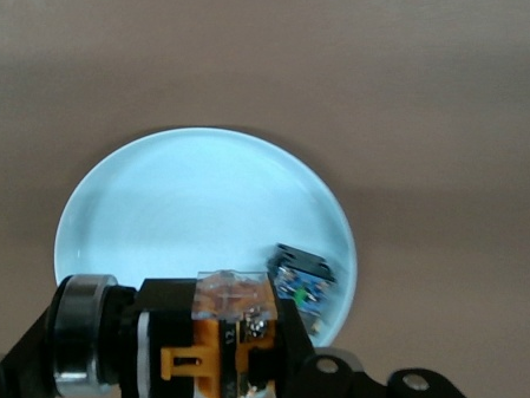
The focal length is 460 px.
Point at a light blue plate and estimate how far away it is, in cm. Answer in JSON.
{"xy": [185, 202], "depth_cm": 28.3}
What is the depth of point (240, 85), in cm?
26.6
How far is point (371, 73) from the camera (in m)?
0.259
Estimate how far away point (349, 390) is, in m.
0.103
